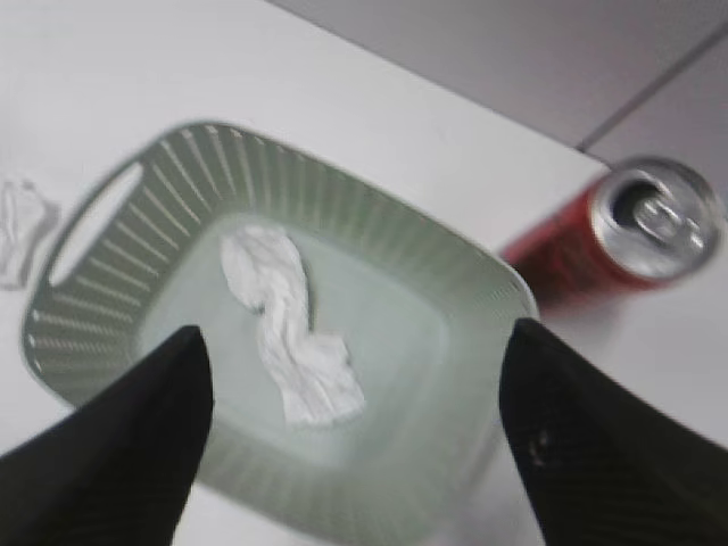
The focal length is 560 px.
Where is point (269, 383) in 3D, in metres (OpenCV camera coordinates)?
(-0.060, 0.081, 0.343)

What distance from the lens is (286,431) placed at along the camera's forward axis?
329mm

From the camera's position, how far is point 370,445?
340 millimetres

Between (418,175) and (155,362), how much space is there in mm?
310

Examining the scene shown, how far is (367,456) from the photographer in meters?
0.336

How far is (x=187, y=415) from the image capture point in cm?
10.4

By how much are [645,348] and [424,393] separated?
0.134 metres

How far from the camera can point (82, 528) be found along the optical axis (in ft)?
0.218

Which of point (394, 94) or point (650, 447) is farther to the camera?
point (394, 94)

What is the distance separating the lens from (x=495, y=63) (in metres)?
0.372

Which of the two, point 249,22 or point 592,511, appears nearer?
point 592,511

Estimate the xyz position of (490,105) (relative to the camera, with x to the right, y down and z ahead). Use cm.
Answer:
(9.1, -10.8, 41.0)

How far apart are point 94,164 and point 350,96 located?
176 mm

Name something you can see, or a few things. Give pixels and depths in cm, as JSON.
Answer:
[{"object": "basket", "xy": [355, 354], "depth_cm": 35.2}]

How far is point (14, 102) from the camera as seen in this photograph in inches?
14.08

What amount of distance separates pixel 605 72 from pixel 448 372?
0.688ft

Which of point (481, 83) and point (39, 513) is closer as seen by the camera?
point (39, 513)

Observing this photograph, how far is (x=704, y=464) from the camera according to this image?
70mm
